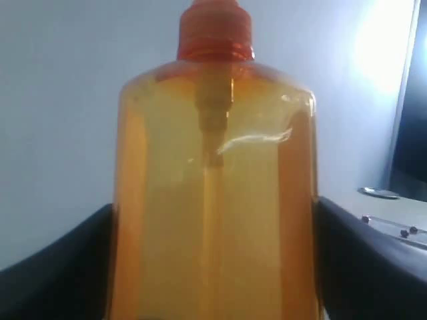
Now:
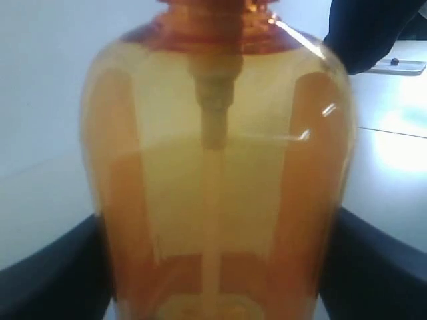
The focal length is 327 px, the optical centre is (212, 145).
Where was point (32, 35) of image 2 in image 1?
[106, 185]
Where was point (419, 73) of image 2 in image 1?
out of view
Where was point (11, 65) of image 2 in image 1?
[84, 208]
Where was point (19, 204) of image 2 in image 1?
out of view
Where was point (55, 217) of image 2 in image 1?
out of view
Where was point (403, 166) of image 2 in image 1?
out of view
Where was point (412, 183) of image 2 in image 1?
out of view
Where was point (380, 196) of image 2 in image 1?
out of view
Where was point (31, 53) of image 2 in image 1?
[101, 199]
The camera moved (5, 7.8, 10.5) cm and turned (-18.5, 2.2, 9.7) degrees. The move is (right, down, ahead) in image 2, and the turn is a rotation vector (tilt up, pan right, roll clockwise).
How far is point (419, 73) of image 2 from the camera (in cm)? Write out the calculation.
In image 1: out of view, so can't triangulate
Depth ≈ 91.8 cm
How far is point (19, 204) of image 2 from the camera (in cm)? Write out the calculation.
In image 1: out of view, so can't triangulate
Depth ≈ 43.2 cm
